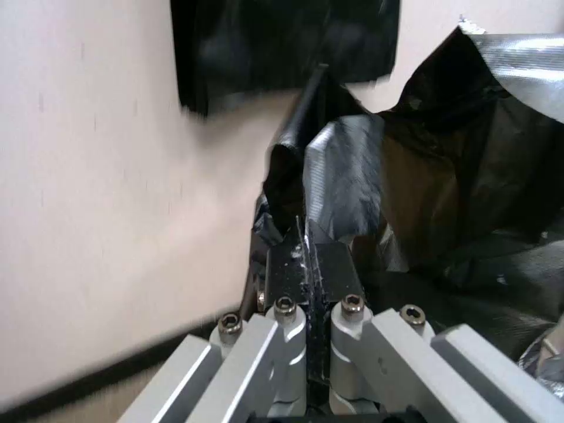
Straight-line distance, the spot at (133, 252) to the spot at (36, 80)? (in centimetres) Number only. -> 23.3
How far is the spot at (112, 312) located from the spot at (99, 175)? (in centimetres) Number only. -> 20.9
How far does the camera sit from the spot at (99, 175)? (in centimetres) Number only. -> 43.2
Give me the range from the camera to the spot at (172, 241). (in centimetres) Number only. -> 52.3
Between the spot at (422, 34) and the spot at (172, 241), what's the distance? (in centimetres) Number only. -> 54.8
